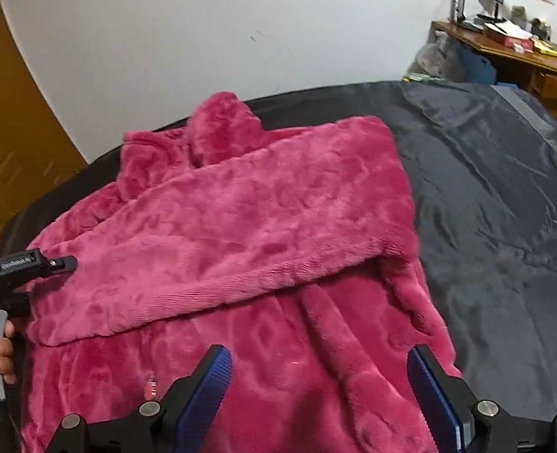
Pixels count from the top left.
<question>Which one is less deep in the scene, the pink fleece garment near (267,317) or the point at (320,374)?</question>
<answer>The point at (320,374).</answer>
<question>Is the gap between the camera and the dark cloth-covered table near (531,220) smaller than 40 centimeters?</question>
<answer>Yep.</answer>
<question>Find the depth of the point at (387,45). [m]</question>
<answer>Around 1.298 meters.</answer>
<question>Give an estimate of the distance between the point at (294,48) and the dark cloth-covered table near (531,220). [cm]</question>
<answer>Around 142.0 centimeters.</answer>
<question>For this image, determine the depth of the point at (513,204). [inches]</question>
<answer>Around 9.6 inches.</answer>
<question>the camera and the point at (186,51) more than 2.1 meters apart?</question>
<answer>Nope.</answer>
